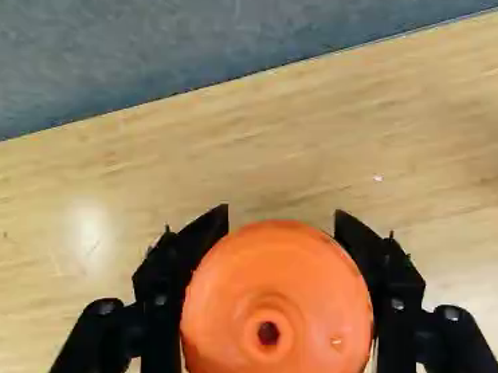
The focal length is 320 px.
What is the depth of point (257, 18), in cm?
32.1
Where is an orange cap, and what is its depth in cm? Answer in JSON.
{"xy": [279, 349], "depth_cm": 10.4}
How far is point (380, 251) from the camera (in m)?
0.151
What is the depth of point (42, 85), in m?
0.343
